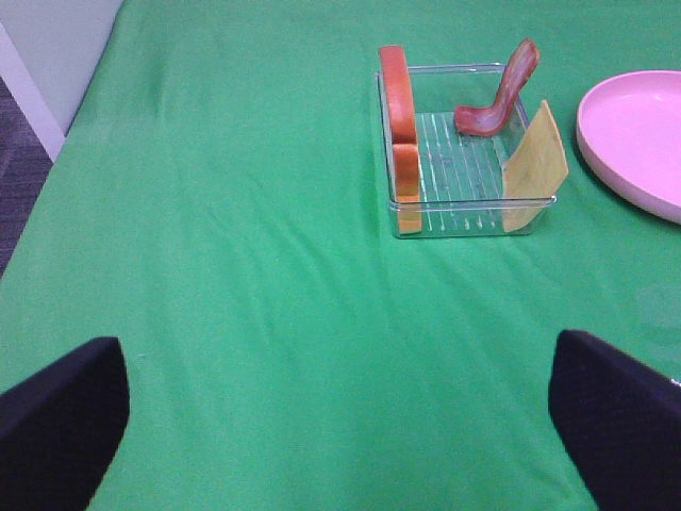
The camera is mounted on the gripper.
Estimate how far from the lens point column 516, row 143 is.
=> 49.9 centimetres.
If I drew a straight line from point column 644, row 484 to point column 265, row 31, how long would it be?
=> 67.9 centimetres.
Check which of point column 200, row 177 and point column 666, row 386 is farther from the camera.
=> Point column 200, row 177.
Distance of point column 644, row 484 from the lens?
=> 9.0 centimetres.
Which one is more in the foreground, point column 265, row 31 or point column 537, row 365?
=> Point column 537, row 365.
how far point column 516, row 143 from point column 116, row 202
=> 38.0 centimetres.
